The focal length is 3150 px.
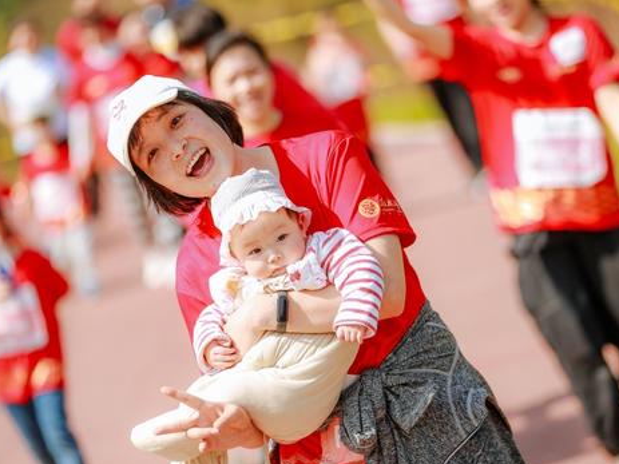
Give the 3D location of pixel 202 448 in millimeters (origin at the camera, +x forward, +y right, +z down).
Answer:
(7085, -241, 487)

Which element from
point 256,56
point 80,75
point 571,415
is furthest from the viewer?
point 80,75

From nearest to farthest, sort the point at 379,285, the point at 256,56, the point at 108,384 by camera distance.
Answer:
the point at 379,285 → the point at 256,56 → the point at 108,384

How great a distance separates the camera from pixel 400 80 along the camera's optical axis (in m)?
47.3

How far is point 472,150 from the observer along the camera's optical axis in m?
22.0

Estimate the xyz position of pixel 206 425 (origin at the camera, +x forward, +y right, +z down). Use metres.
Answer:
(7.05, -0.23, 0.43)

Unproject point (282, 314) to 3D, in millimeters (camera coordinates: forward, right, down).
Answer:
(7167, -61, 189)

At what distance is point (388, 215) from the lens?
7.37 metres

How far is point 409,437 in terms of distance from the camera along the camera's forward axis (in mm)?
7608

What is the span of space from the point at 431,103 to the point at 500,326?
22.2 meters

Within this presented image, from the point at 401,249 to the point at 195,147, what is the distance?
54 cm

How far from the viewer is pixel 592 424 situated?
37.4ft

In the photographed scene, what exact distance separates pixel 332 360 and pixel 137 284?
19.0m

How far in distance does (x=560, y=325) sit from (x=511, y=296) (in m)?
7.53

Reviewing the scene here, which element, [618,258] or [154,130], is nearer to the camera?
[154,130]

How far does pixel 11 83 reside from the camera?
86.9 feet

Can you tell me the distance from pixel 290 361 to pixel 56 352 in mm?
7041

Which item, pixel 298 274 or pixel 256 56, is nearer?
pixel 298 274

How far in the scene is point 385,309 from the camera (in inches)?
287

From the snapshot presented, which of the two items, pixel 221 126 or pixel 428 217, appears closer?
pixel 221 126

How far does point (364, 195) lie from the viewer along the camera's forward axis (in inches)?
291

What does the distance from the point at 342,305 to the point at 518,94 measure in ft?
14.3

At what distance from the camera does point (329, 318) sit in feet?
23.5
